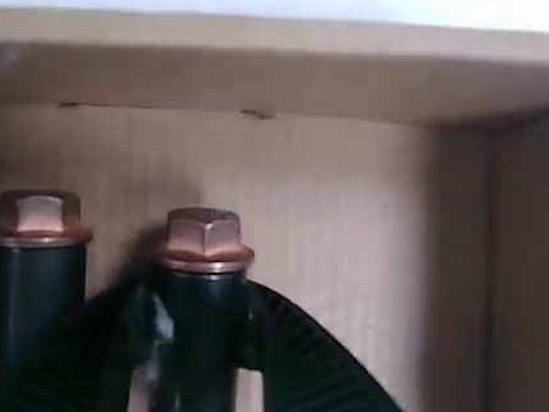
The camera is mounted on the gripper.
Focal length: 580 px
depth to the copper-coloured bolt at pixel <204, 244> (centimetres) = 11
